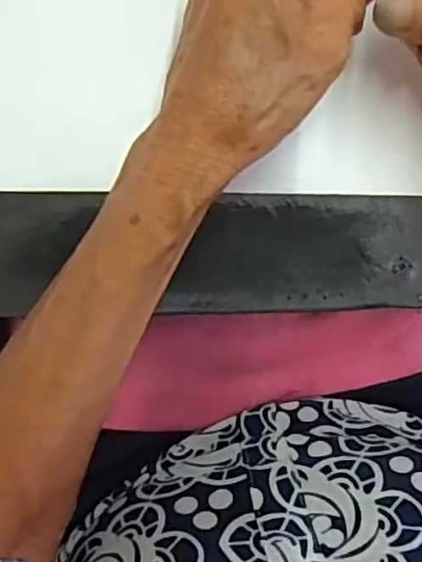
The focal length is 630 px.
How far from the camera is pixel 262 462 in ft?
0.997

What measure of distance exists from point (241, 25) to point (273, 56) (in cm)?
1.4

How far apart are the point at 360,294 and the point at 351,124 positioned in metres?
0.078

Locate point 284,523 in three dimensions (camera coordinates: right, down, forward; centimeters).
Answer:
(3.2, 10.4, 27.0)

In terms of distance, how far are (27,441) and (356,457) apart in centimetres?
15.3

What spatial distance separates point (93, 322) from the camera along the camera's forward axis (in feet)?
0.739

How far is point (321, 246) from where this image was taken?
285mm

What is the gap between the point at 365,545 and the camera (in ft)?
0.834

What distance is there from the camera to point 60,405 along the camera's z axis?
234 millimetres

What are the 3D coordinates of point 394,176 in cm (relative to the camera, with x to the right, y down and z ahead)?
(8.5, -4.8, 28.9)

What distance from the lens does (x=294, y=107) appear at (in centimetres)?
21.3

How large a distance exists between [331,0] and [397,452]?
204 millimetres

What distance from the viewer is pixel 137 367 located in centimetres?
33.9

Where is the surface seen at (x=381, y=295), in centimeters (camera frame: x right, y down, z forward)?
(7.9, 0.7, 29.0)

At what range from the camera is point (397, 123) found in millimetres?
289

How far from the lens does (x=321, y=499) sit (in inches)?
11.02

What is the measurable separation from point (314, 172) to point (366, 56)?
6.0 centimetres
